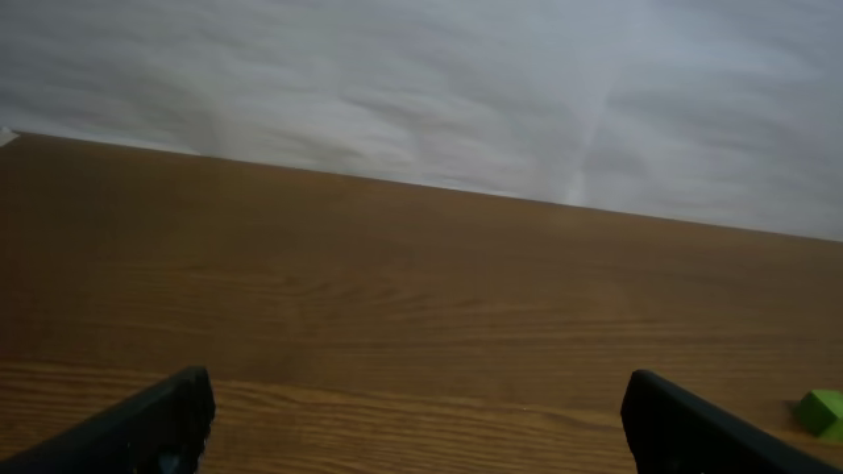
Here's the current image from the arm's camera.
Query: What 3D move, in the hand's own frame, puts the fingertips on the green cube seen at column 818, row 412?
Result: right 30.5 centimeters, then down 19.5 centimeters, then forward 18.4 centimeters
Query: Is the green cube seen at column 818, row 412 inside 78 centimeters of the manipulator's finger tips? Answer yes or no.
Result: yes
